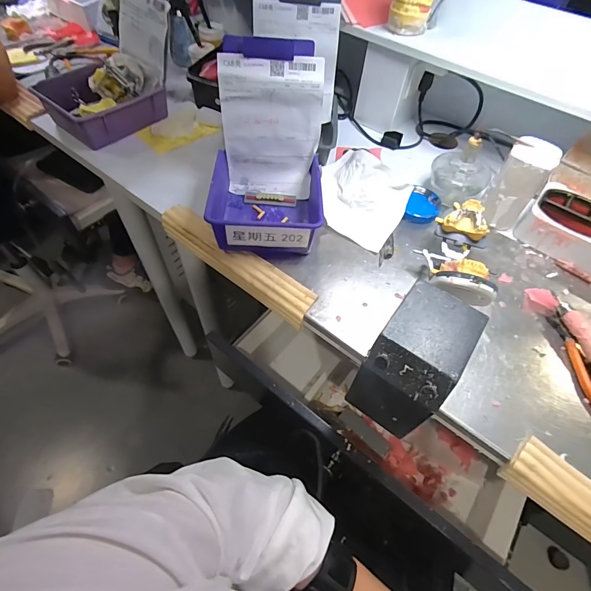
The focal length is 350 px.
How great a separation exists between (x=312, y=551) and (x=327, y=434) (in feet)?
0.465

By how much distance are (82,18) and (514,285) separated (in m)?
1.146

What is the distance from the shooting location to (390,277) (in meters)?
0.494

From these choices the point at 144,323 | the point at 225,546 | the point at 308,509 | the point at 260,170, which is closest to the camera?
the point at 225,546

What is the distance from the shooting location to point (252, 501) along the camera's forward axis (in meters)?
0.340

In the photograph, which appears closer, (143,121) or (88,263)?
(143,121)

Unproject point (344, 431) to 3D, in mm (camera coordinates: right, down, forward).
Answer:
(74, 203, 531)

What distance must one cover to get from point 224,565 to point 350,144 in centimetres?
63.9

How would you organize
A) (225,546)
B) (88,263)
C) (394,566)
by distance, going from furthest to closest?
(88,263) → (394,566) → (225,546)

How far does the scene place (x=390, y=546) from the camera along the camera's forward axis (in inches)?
18.67

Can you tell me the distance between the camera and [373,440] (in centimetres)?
51.8

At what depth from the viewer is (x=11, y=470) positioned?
99.9 centimetres

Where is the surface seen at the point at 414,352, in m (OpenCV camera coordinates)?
(0.115, 0.055, 0.340)

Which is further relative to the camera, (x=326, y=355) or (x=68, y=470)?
(x=68, y=470)

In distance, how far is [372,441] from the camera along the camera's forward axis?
518mm

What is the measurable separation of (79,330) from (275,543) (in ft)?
4.193

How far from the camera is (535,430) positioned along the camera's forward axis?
0.386m

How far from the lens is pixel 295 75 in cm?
47.8

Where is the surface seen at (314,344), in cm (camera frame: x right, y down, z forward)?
(3.5, 8.5, 61.6)

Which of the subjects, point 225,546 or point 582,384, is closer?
point 225,546

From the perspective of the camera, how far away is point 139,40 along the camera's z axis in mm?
630

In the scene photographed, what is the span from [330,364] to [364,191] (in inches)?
11.49

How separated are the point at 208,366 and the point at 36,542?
1.100m
